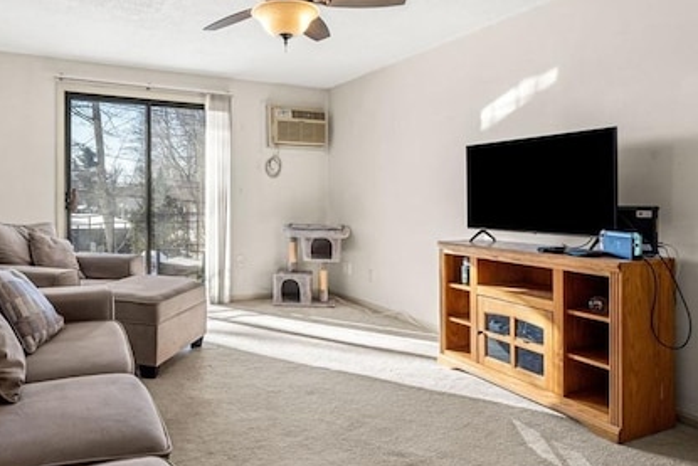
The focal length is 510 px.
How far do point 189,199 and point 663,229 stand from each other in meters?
4.09

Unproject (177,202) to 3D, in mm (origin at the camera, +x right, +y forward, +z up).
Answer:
(-1824, 5188, 320)

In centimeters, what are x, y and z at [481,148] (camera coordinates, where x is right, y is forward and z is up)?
(86, 353, 57)

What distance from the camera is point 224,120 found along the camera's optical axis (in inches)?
206

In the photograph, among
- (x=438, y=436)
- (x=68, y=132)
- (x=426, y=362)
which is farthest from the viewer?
(x=68, y=132)

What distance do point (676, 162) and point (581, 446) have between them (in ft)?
4.97

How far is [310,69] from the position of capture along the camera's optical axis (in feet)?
16.5

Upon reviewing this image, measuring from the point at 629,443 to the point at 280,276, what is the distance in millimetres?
3456

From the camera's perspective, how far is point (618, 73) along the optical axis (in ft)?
10.2

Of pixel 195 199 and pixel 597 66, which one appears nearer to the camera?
pixel 597 66

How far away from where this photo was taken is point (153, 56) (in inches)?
173

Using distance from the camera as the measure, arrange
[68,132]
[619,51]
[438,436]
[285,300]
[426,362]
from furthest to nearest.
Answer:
1. [285,300]
2. [68,132]
3. [426,362]
4. [619,51]
5. [438,436]

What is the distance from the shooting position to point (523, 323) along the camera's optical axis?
10.3ft

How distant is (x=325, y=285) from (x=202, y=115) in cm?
224

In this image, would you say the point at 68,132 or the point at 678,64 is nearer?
the point at 678,64

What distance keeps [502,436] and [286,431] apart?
3.39ft

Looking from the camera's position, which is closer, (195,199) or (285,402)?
(285,402)

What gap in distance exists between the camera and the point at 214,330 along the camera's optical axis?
14.0 feet

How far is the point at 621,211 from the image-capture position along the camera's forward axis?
2.86 metres

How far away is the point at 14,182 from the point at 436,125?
378cm

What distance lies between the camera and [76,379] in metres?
1.79

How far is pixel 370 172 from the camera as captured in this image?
522 centimetres

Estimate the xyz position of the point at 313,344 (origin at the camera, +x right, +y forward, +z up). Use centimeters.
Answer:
(-29, 400, -86)
